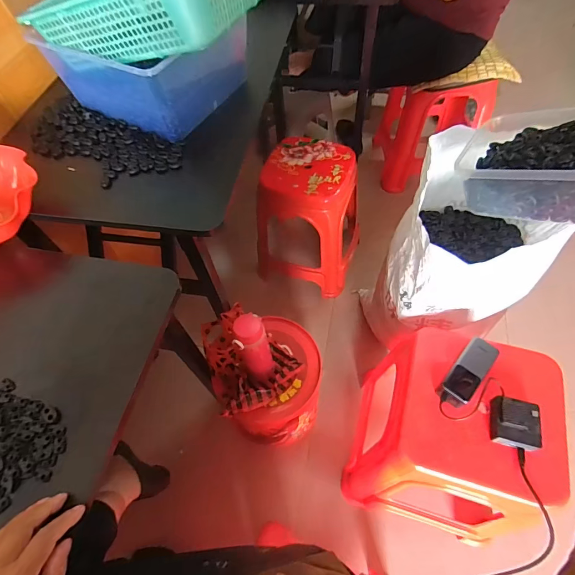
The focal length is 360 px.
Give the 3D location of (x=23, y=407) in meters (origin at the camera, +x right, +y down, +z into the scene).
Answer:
(-0.317, 0.144, 0.435)

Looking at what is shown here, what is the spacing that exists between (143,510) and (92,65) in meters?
1.11

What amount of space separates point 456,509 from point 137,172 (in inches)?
43.35

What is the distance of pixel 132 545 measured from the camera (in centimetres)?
100.7

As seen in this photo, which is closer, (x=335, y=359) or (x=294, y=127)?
(x=335, y=359)

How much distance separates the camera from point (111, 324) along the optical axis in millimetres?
494

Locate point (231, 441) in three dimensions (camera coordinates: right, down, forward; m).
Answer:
(-0.172, 0.474, 1.101)

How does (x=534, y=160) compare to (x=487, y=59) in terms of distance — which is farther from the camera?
(x=487, y=59)

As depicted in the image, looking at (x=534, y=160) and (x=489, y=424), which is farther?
(x=489, y=424)

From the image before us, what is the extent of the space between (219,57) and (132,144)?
0.23 meters

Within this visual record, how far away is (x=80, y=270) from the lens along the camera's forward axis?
0.55 meters

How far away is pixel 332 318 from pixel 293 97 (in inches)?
39.33

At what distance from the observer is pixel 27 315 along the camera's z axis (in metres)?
0.52

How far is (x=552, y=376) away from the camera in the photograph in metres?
0.69

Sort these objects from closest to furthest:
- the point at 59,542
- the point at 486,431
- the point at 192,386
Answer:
the point at 59,542 → the point at 486,431 → the point at 192,386

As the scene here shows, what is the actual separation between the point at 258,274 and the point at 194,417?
1.939 ft

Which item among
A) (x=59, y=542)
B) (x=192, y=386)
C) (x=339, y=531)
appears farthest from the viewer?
(x=192, y=386)

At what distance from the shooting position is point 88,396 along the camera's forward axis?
1.462 ft

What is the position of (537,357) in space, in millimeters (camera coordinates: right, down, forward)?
(493, 140, 708)

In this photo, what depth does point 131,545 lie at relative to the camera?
1009 millimetres

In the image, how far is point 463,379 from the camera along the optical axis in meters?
0.66

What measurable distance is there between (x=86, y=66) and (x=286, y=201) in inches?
23.04

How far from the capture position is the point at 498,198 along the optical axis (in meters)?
0.55
